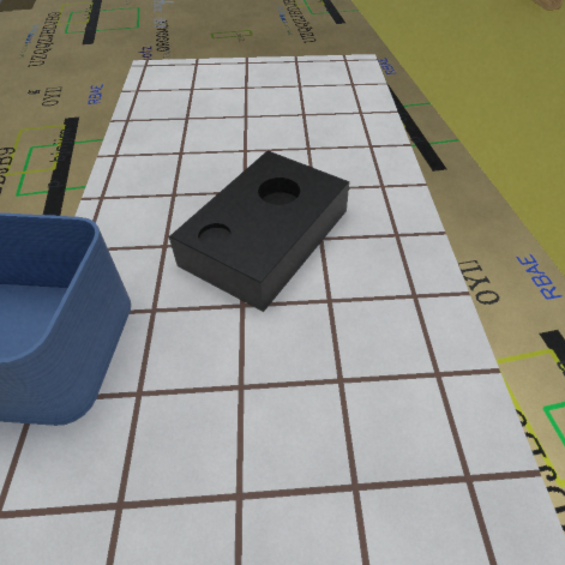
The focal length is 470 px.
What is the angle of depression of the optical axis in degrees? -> 51
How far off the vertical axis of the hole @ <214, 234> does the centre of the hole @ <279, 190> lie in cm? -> 5.2
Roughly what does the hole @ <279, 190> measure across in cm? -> 2.6
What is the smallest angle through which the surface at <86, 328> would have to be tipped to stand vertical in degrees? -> 0
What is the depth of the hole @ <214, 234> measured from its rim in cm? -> 0.4
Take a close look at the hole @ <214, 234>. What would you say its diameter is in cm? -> 1.9
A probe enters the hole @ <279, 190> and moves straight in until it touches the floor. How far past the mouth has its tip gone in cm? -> 1.2
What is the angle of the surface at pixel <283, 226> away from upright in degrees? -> 90
